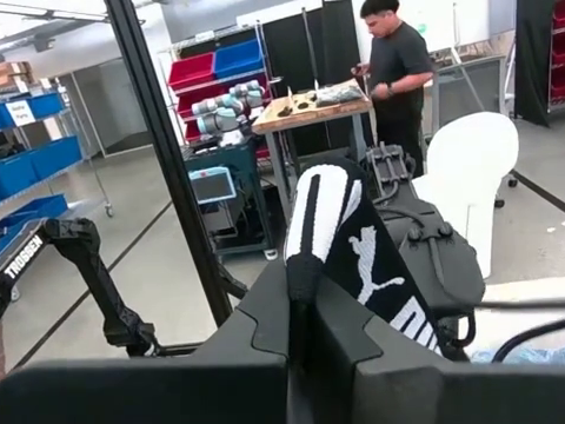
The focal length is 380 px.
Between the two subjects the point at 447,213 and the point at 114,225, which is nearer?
the point at 447,213

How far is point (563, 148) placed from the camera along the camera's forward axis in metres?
3.46

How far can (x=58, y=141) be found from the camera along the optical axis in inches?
158.25

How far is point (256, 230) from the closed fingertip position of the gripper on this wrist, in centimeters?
285.4

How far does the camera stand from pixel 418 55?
2245mm

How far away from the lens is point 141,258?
133.33 inches

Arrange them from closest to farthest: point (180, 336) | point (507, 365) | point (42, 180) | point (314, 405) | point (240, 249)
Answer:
point (507, 365)
point (314, 405)
point (180, 336)
point (240, 249)
point (42, 180)

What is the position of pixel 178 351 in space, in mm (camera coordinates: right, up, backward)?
(-257, -343, -916)

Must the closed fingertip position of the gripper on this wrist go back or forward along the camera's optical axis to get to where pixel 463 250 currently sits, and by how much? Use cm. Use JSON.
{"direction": "forward", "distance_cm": 19.9}

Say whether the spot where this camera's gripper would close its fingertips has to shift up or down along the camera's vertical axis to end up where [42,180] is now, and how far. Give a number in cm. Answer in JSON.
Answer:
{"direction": "up", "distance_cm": 33.7}

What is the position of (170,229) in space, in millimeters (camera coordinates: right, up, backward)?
(-1168, -178, -3877)

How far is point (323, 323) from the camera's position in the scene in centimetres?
7.4

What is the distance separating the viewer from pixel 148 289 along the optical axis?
287.8 cm

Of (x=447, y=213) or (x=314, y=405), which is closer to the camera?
(x=314, y=405)

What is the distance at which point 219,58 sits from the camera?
14.233ft

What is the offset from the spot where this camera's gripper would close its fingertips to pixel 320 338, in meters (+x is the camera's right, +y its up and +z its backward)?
(0.004, -0.006, 0.032)

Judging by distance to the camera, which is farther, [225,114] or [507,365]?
[225,114]

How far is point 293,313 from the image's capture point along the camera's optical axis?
0.08 metres

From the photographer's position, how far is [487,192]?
6.126ft

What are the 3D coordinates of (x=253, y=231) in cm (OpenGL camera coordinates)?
(-22.9, -15.2, -296.1)

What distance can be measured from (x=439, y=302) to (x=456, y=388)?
27.7cm

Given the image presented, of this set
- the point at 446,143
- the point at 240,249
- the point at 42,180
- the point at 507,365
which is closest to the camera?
the point at 507,365

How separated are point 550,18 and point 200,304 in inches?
160.83

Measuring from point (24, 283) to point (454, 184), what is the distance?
376.6 cm

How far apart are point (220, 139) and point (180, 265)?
1147mm

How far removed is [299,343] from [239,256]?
294.6cm

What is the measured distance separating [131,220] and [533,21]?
183.32 inches
